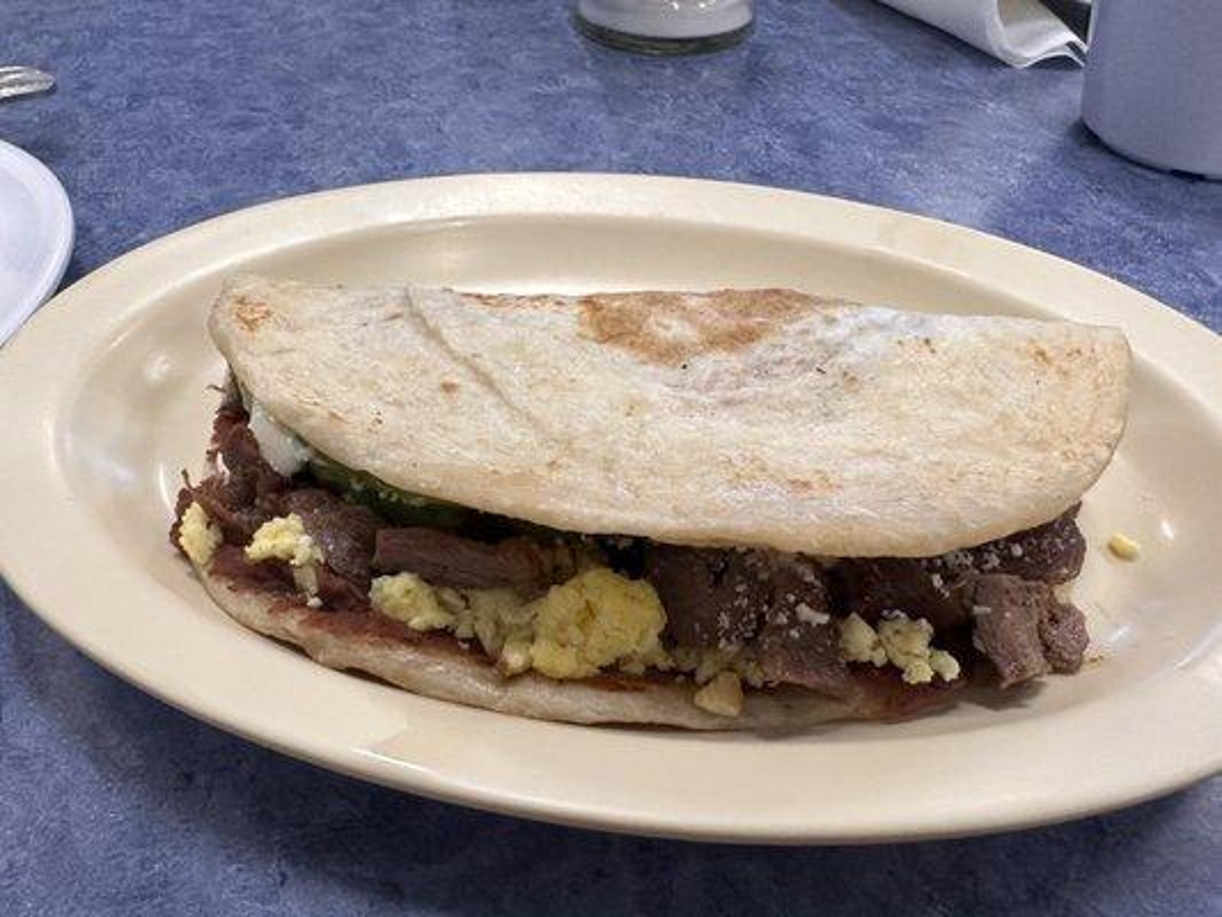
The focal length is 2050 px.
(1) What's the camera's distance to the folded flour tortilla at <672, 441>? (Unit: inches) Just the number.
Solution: 15.7
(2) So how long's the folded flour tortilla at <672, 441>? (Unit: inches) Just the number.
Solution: 6.9
